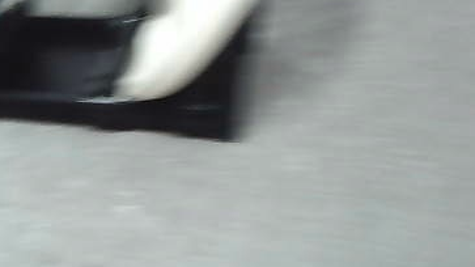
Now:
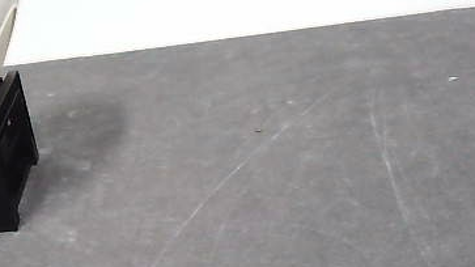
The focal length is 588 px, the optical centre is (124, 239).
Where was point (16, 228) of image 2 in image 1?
[238, 140]
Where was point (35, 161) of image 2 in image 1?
[261, 51]
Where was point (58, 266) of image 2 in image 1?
[288, 201]
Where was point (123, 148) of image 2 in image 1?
[364, 47]
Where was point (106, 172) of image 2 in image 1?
[343, 79]
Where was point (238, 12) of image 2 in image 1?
out of view
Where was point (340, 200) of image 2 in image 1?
out of view
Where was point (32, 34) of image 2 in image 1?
out of view
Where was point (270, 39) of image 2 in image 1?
out of view
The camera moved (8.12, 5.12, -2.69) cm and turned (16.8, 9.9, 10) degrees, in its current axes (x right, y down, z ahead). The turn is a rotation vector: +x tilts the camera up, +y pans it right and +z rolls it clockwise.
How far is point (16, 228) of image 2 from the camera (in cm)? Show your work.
Same point in image 1: (238, 140)
Lens distortion: small
With the camera's turn undone = (238, 140) rotated by (-16.8, -9.9, -10) degrees = (131, 304)
Disparity in x = 131 - 16 = 115 px
Pixels from centre = 131 - 124 = 7 px
Depth = (focal length · move right - pixels from centre · move ahead) / disparity = (588 · 8.12 - 7 · (-2.69)) / 115 = (4774.56 - (-18.83)) / 115 = 4793.39 / 115 = 41.7 cm
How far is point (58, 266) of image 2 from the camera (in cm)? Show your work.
Same point in image 1: (288, 201)
Lens distortion: small
With the camera's turn undone = (288, 201) rotated by (-16.8, -9.9, -10) degrees = (190, 355)
Disparity in x = 190 - 58 = 132 px
Pixels from centre = 190 - 124 = 66 px
Depth = (focal length · move right - pixels from centre · move ahead) / disparity = (588 · 8.12 - 66 · (-2.69)) / 132 = (4774.56 - (-177.54)) / 132 = 4952.1 / 132 = 37.5 cm
